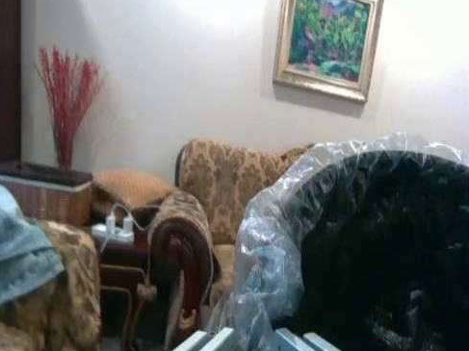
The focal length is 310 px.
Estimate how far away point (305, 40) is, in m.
2.438
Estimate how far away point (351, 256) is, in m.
0.233
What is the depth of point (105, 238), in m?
1.642
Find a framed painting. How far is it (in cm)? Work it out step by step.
Location: (329, 25)
Edges: (279, 31), (376, 46)
Size in pixels = √((376 − 279)² + (46 − 31)²) = 98 px
True size ≈ 80.6 cm
Distance from the camera = focal length × true size ÷ size in pixels = 310 × 80.6 ÷ 98 = 255.0 cm
